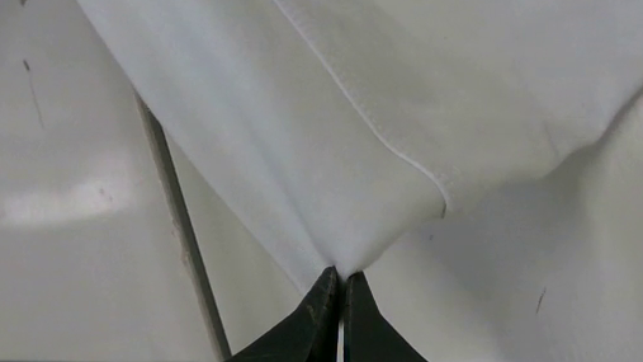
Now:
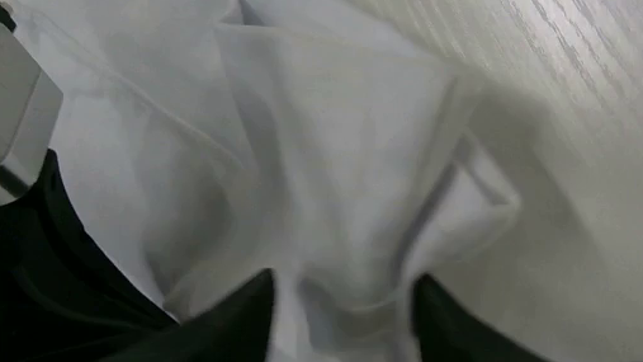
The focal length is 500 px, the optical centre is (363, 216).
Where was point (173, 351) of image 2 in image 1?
on the gripper
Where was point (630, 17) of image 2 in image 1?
out of view
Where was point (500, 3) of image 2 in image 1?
out of view
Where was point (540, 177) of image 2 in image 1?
out of view
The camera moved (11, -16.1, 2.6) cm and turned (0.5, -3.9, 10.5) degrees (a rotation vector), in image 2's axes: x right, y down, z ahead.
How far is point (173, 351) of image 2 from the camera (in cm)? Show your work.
In image 1: it moves with the camera, so can't triangulate
Estimated depth: about 8.6 cm
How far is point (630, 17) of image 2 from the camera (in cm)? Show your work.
In image 1: out of view, so can't triangulate
Estimated depth: about 14.3 cm
